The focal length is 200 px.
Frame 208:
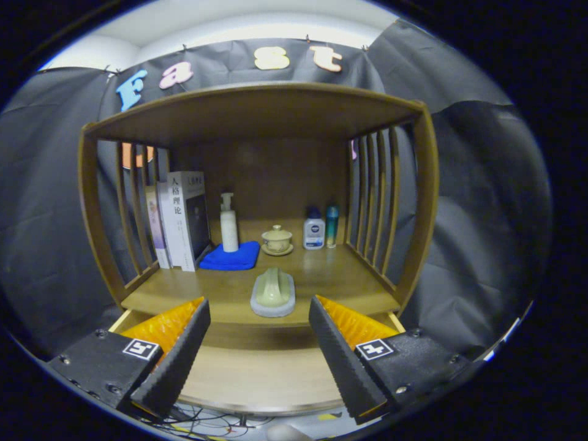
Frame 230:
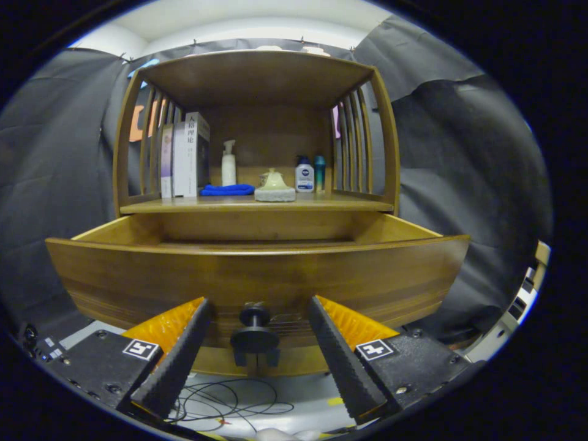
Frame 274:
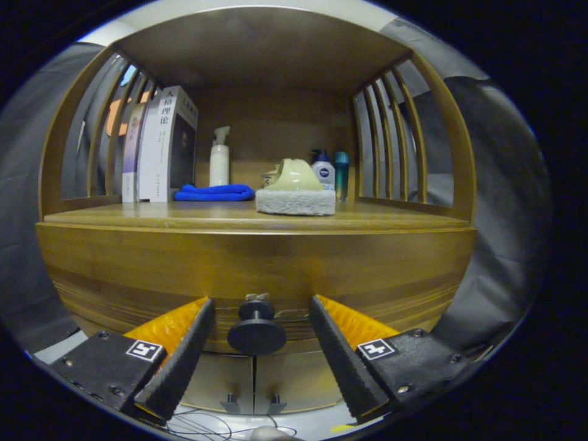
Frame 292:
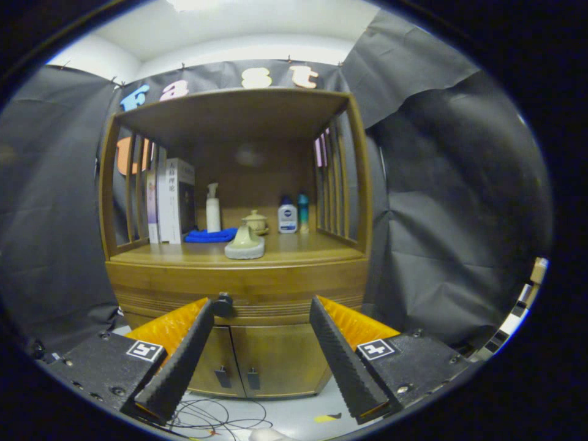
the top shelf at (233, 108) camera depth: 37.5 cm
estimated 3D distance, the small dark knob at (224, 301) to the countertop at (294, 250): 19.3 cm
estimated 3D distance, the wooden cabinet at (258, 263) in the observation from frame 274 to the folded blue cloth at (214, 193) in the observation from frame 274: 24.0 cm
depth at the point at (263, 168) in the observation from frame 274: 47.6 cm
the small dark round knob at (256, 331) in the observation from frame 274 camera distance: 9.6 cm
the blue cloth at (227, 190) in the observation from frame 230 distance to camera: 49.5 cm
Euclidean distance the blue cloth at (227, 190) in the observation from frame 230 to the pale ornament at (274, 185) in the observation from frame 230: 20.6 cm
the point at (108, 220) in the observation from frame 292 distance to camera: 28.7 cm
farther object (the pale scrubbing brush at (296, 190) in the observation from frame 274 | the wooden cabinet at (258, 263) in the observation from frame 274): the pale scrubbing brush
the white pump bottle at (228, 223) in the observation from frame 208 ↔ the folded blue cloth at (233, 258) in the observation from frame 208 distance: 11.6 cm
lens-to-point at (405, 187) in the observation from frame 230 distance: 90.7 cm
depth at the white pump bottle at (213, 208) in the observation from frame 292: 61.0 cm
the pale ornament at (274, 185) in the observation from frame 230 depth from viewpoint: 34.6 cm
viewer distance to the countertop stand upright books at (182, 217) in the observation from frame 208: 39.5 cm
